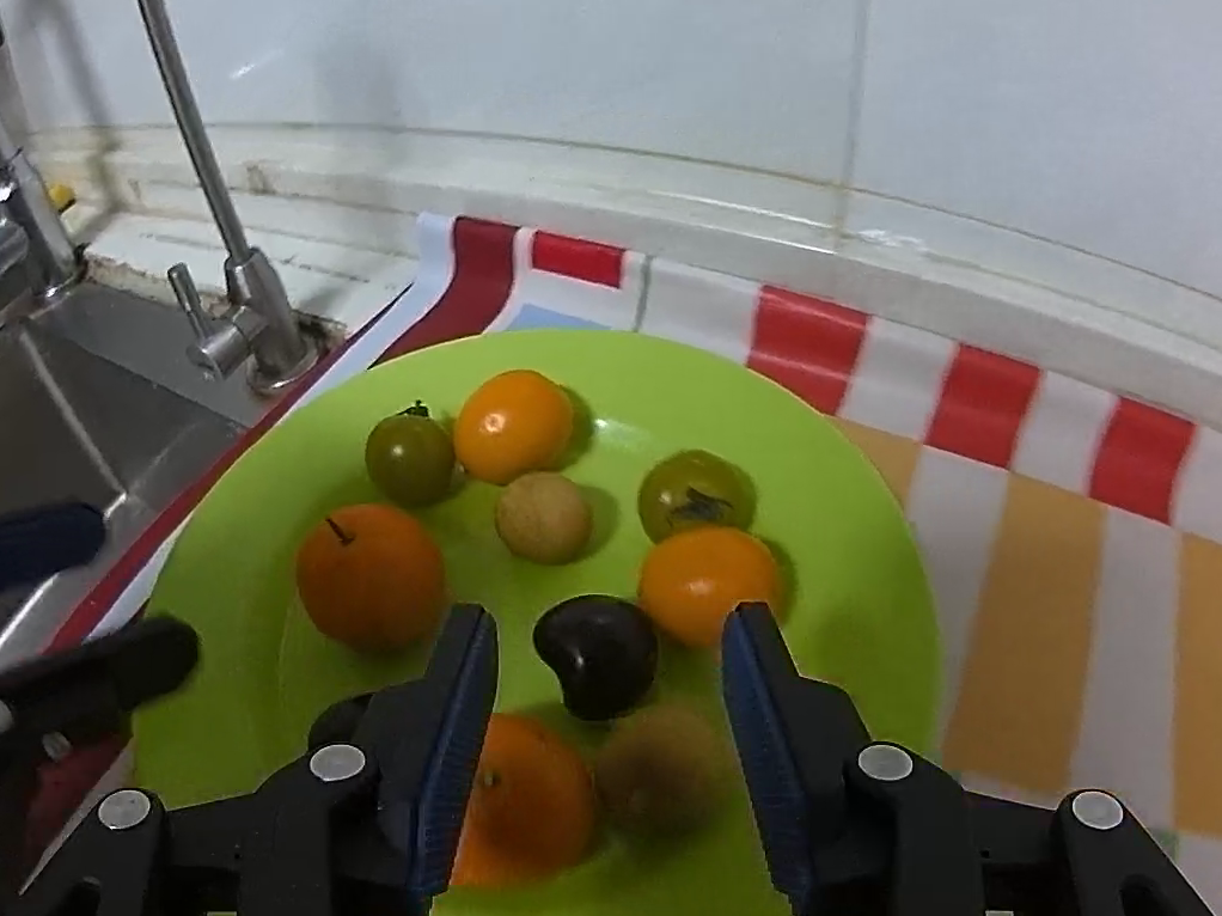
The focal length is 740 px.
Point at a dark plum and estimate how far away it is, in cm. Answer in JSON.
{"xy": [594, 657], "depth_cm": 16.2}
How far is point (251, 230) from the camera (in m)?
0.381
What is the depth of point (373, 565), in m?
0.174
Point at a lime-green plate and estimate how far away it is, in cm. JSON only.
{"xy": [850, 560], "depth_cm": 18.8}
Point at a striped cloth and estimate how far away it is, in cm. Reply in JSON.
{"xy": [1196, 657], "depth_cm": 16.5}
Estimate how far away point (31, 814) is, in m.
0.150
